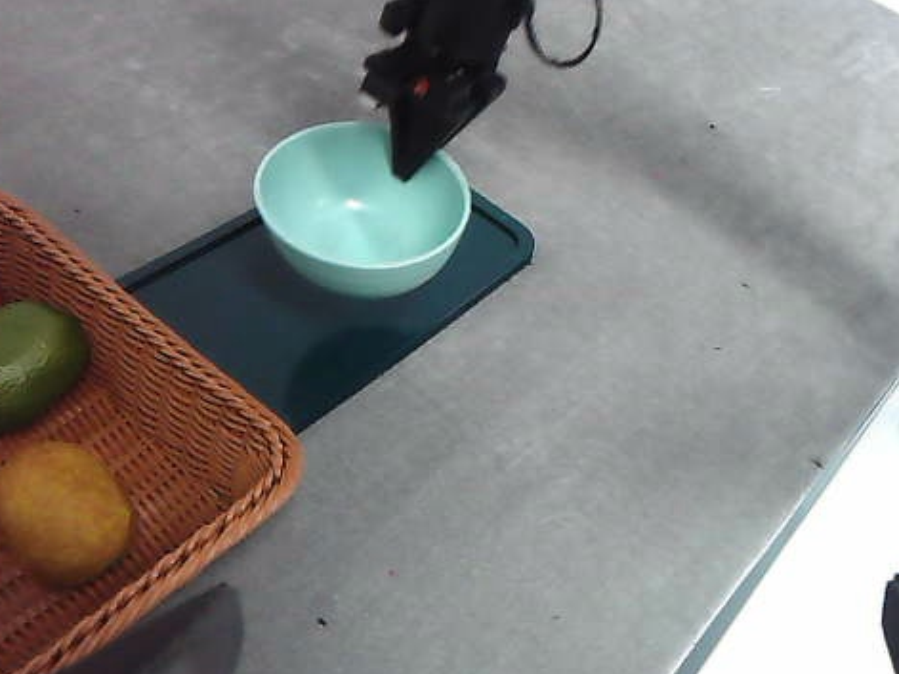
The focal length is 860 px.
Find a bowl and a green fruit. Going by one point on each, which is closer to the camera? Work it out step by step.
Bowl: at (363, 231), depth ≈ 56.8 cm
Green fruit: at (23, 354), depth ≈ 44.7 cm
Comparison: 44.7 < 56.8
Closer: green fruit
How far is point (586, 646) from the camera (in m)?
0.458
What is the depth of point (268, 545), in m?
0.465
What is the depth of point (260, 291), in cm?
56.8
